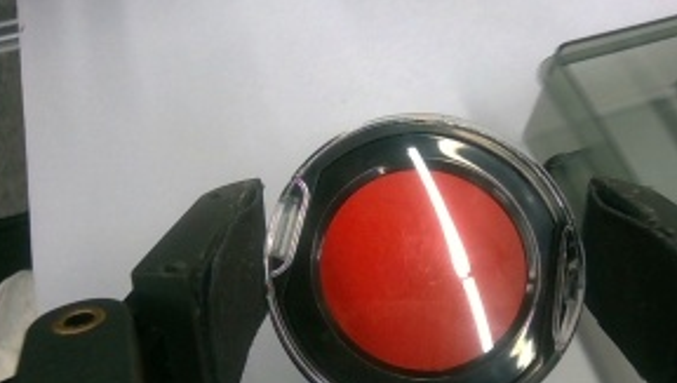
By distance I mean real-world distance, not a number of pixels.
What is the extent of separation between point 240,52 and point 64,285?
0.100m

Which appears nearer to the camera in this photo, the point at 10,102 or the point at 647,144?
the point at 647,144

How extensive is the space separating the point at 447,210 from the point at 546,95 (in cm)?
7.5

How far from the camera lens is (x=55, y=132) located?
185 millimetres

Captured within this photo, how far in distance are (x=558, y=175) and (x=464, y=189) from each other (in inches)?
2.30

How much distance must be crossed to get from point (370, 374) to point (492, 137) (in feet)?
0.154

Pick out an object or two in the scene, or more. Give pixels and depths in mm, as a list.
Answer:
- round red-faced case (421, 269): 85 mm

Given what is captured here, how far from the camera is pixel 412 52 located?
194 millimetres

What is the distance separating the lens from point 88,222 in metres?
0.168

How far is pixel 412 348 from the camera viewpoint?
82mm

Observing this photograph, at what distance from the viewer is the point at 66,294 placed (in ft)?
0.516

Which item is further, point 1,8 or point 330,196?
point 1,8

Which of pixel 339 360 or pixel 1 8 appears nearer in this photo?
pixel 339 360

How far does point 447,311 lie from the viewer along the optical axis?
0.083 meters

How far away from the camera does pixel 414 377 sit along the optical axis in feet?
0.265

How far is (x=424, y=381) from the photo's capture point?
81mm

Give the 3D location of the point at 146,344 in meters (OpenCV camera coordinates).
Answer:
(-0.025, 0.021, 0.070)

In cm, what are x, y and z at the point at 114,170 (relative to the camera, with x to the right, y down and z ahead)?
(-7.3, -0.7, 17.6)
